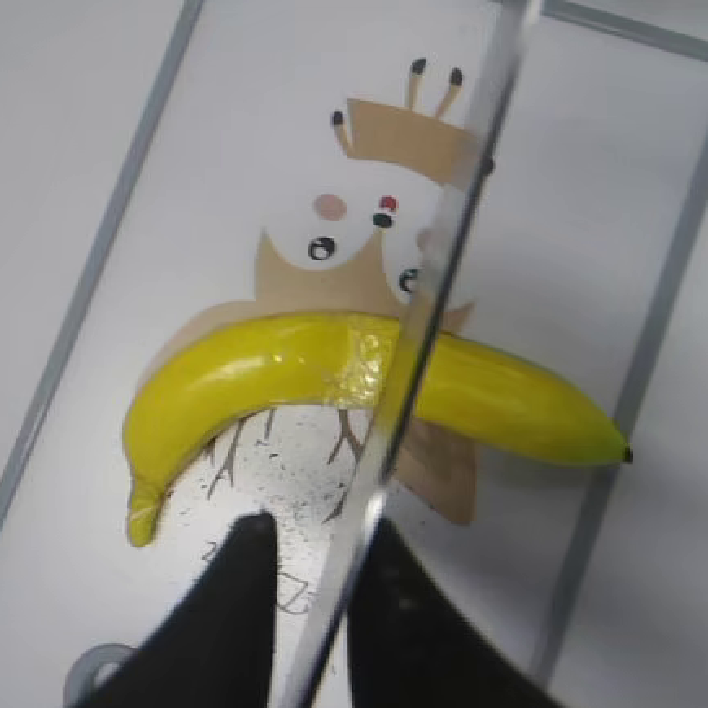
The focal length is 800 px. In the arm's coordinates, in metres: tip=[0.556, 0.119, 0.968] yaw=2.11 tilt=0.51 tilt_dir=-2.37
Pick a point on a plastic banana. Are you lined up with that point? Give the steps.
Plastic banana: at (249, 367)
Going straight down, the gripper lands at: (371, 516)
Error right in the image ~ -0.041 m
Error up in the image ~ 0.055 m
Image right, in the arm's axes = (cos(yaw), sin(yaw)) = (cos(2.11), sin(2.11)) = (-0.513, 0.858)
Image up, in the arm's axes = (-sin(yaw), cos(yaw)) = (-0.858, -0.513)
Move = error right * image right + error up * image up = -0.041 * (-0.513, 0.858) + 0.055 * (-0.858, -0.513) = (-0.026, -0.063) m
Goal = tip + move = (0.556, 0.119) + (-0.026, -0.063) = (0.530, 0.056) m
Distance to move = sqrt((-0.026)**2 + (-0.063)**2) = 0.068 m
Lined up (within 0.02 m)? 0.068 >= 0.02, so no
